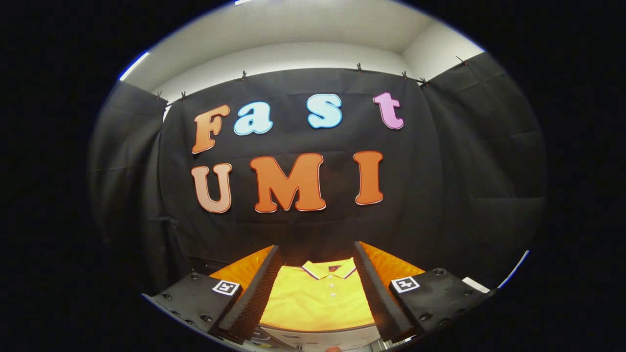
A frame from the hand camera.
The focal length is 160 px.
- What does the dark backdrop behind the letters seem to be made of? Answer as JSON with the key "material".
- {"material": "cloth"}
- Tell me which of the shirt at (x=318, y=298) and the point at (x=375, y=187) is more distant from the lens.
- The point at (x=375, y=187).
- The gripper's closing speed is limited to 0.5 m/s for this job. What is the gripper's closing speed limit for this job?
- The closing speed limit is 0.5 m/s.
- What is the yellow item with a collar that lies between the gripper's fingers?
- It is a polo shirt.
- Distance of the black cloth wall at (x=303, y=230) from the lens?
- 788 millimetres.
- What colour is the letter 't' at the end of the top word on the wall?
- The letter 't' is pink.
